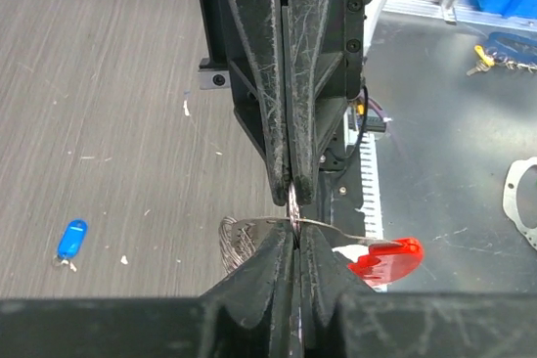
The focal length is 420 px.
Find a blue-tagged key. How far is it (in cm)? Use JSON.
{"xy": [77, 228], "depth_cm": 50.5}
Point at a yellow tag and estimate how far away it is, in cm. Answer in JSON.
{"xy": [486, 58], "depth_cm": 75.1}
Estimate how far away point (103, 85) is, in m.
0.61
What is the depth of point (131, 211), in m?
0.53
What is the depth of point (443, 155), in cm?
64.1
